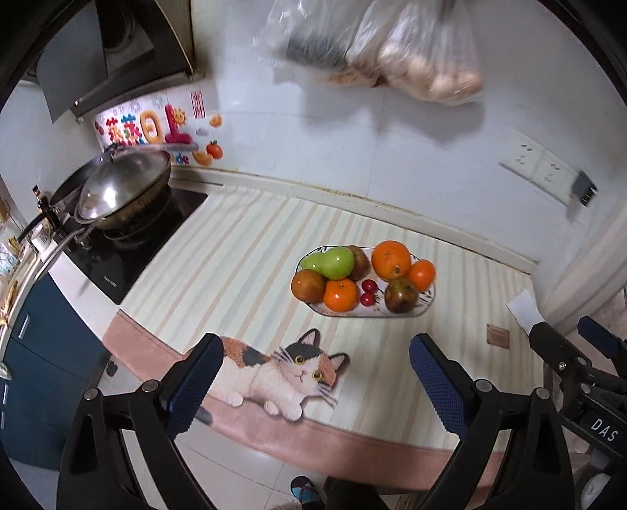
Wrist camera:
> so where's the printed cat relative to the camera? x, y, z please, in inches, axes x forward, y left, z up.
(14.4, 1.1, -6.9)
